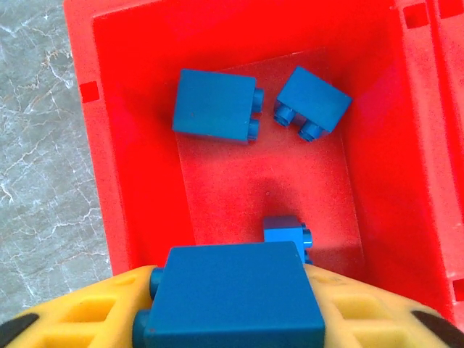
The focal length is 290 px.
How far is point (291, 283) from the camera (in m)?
0.07
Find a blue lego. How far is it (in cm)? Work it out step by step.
Pixel: (216, 103)
Endpoints: (177, 99), (259, 111)
Size in the image = sqrt((259 - 177)**2 + (111 - 99)**2) = 83 px
Real size ~ 4.3 cm
Distance from the camera = focal length * real size / size in the image = 290 * 4.3 / 83 = 15.0 cm
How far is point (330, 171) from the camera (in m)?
0.17
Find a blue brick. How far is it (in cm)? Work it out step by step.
Pixel: (233, 295)
Endpoints: (156, 295), (313, 295)
Size in the image = 313 - 156 = 157 px
Real size ~ 3.8 cm
Distance from the camera = focal length * real size / size in the image = 290 * 3.8 / 157 = 7.0 cm
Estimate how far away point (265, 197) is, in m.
0.17
